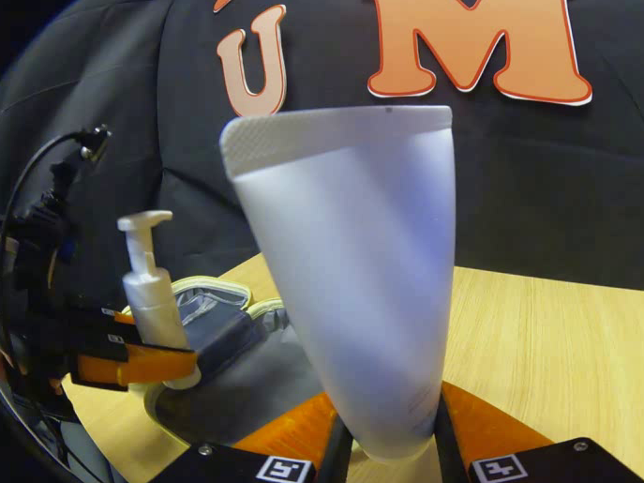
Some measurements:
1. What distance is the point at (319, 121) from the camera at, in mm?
Maybe 51 mm.
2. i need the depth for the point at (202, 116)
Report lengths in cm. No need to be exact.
Around 71 cm.
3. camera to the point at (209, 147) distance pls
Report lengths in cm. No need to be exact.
Depth: 75 cm.
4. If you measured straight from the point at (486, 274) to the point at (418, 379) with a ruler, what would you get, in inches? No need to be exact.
~21 in
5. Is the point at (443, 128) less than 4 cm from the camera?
No
